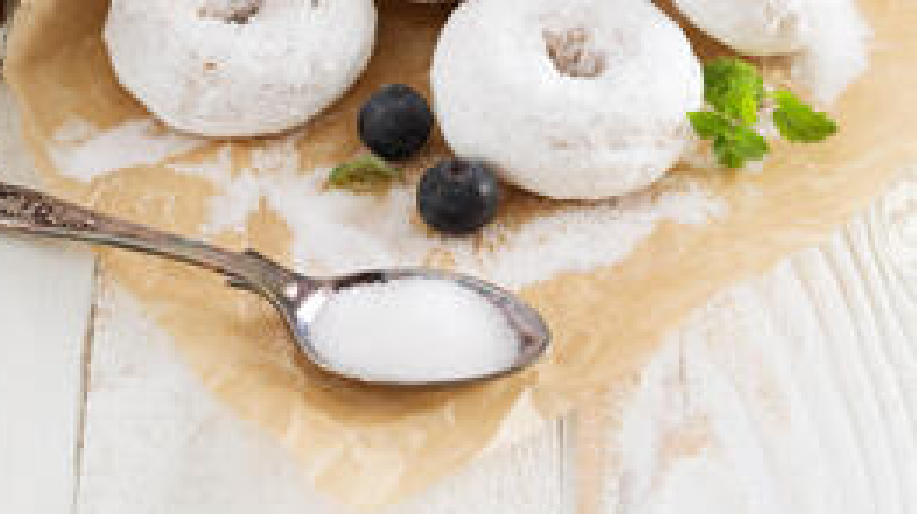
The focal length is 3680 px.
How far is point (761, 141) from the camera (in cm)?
74.3
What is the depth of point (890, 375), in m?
0.728
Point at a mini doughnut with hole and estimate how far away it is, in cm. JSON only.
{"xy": [239, 19], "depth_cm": 76.9}
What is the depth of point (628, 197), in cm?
74.6
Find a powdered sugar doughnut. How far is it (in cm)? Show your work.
Location: (565, 89)
Opposite edges: (435, 64), (694, 110)
Size in the image = √((694 − 435)² + (110 − 64)²) = 263 px
Actual size ≈ 5.3 cm
Distance = focal length × actual size / size in the image = 3680 × 5.3 / 263 = 74.2 cm
